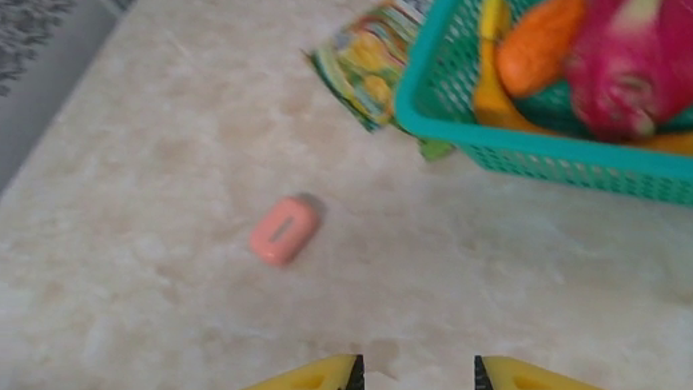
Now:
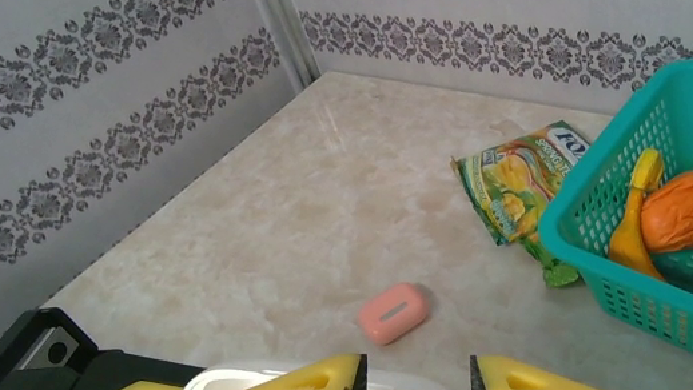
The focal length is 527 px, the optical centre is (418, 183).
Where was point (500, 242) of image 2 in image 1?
[371, 128]
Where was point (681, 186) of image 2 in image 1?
[529, 24]
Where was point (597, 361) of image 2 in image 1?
[486, 217]
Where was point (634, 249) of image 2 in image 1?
[498, 101]
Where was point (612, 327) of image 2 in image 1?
[494, 182]
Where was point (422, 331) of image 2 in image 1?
[317, 239]
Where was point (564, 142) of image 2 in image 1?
[412, 5]
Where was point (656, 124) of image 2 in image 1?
out of view
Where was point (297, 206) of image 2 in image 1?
[156, 148]
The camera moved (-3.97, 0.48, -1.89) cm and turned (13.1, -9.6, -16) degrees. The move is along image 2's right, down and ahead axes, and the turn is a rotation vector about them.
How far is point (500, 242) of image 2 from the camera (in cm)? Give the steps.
In image 1: (371, 128)
Lens distortion: small
With the camera's turn undone = (371, 128) rotated by (-13.1, 9.6, 16) degrees = (459, 249)
Disparity in x = 459 − 500 = -41 px
Pixels from centre = 459 − 418 = 41 px
Depth = (focal length × move right − pixels from centre × move ahead) ÷ disparity = (527 × (-3.97) − 41 × (-1.89)) ÷ (-41) = (-2092.19 − (-77.49)) ÷ (-41) = -2014.7 ÷ (-41) = 49.1 cm
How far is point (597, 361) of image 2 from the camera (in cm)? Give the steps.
In image 1: (486, 217)
Lens distortion: small
With the camera's turn undone = (486, 217) rotated by (-13.1, 9.6, 16) degrees = (552, 377)
Disparity in x = 552 − 597 = -45 px
Pixels from centre = 552 − 418 = 134 px
Depth = (focal length × move right − pixels from centre × move ahead) ÷ disparity = (527 × (-3.97) − 134 × (-1.89)) ÷ (-45) = (-2092.19 − (-253.26)) ÷ (-45) = -1838.93 ÷ (-45) = 40.9 cm
